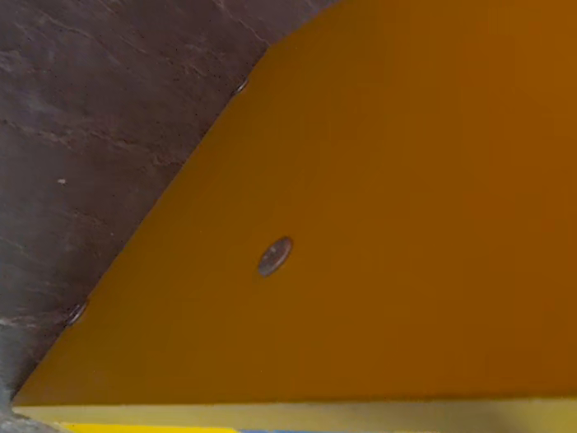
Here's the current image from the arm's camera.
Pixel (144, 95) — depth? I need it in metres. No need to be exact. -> 0.29 m
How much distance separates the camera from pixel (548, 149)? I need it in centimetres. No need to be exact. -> 9 cm
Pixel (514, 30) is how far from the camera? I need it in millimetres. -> 126 mm
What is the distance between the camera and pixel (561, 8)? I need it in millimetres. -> 115 mm
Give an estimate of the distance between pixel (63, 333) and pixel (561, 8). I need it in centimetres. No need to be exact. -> 22 cm
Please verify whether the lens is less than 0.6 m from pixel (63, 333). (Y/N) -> Y
